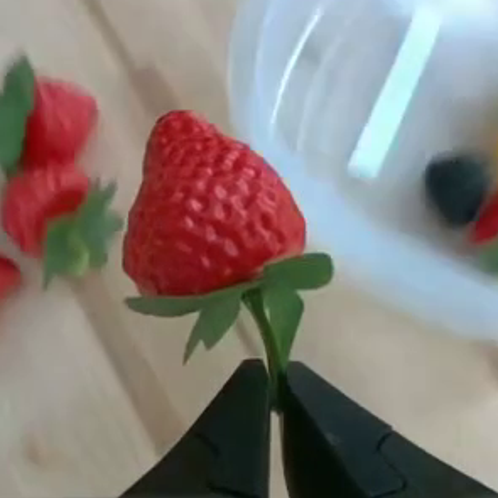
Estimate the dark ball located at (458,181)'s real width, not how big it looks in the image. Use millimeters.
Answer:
22 millimeters
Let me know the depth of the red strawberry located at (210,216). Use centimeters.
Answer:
10.8 centimeters
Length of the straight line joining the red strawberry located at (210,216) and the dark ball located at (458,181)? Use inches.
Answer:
4.8 inches
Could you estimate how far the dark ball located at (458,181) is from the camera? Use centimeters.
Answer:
19.3 centimeters
